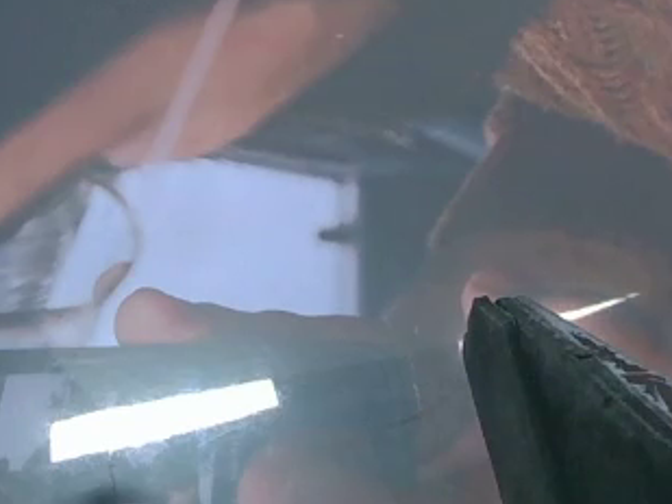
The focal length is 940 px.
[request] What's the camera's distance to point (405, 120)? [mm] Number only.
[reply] 219
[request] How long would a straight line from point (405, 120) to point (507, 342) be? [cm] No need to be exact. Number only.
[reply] 9
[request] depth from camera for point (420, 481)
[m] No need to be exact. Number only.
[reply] 0.18
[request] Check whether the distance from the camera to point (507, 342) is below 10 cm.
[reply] no
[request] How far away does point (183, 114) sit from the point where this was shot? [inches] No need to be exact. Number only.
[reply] 9
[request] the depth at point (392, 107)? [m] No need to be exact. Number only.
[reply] 0.22
